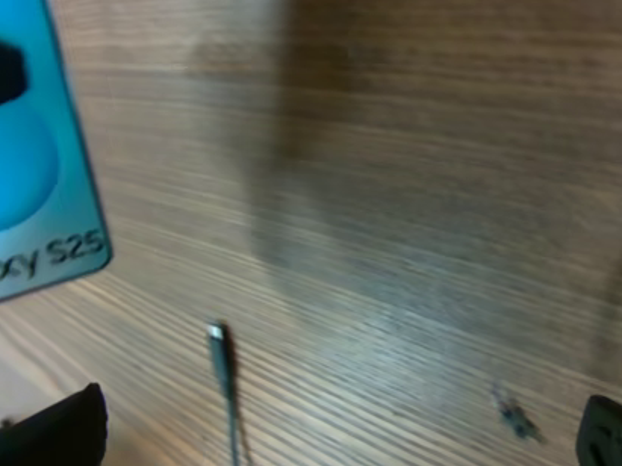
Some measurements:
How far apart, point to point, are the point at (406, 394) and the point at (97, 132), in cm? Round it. 21
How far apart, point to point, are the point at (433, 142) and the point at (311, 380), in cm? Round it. 12
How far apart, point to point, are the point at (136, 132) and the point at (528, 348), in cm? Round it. 21
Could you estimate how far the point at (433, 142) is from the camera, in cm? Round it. 16
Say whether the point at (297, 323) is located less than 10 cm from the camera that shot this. No.
